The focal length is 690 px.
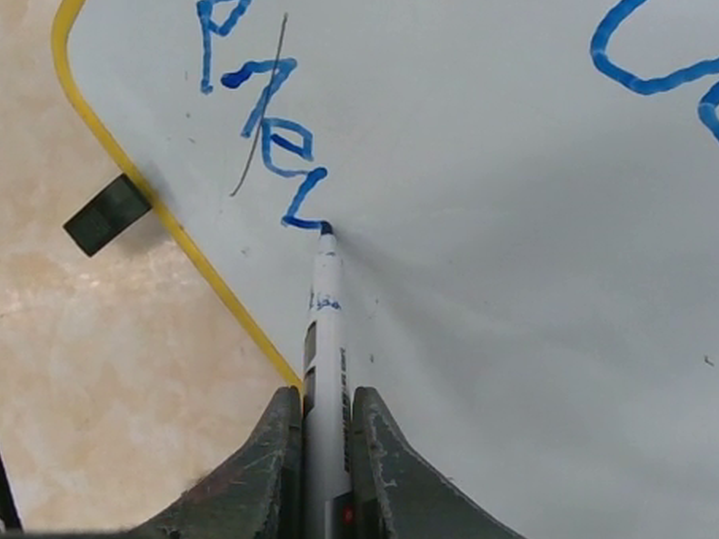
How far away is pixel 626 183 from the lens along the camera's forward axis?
5.46 inches

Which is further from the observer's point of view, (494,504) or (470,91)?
(494,504)

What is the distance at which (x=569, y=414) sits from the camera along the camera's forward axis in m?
0.171

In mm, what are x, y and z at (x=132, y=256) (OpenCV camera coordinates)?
(-81, -5, 245)

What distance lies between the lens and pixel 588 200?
14.4 cm

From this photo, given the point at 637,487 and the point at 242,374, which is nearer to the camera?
the point at 637,487

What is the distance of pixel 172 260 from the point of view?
0.808 ft

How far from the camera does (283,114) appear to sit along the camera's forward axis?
175 millimetres

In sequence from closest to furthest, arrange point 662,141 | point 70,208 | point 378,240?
point 662,141 → point 378,240 → point 70,208

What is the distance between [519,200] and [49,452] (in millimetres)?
190

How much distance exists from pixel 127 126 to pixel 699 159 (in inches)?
6.10

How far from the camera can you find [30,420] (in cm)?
24.2

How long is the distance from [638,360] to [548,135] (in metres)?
0.055

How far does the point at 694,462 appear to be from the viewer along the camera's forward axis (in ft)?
0.520

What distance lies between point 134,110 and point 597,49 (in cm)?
13.1

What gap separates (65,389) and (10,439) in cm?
2.7

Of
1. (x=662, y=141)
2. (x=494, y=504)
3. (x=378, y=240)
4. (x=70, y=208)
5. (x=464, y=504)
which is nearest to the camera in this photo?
(x=464, y=504)

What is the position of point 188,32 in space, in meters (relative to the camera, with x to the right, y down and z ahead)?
(-0.044, -0.060, 0.178)

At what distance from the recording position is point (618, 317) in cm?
15.2

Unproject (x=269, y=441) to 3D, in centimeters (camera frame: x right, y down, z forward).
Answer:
(-1.4, 2.6, 10.1)

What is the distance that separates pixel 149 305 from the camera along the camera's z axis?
246mm

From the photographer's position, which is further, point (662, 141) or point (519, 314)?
point (519, 314)

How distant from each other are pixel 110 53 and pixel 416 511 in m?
0.166
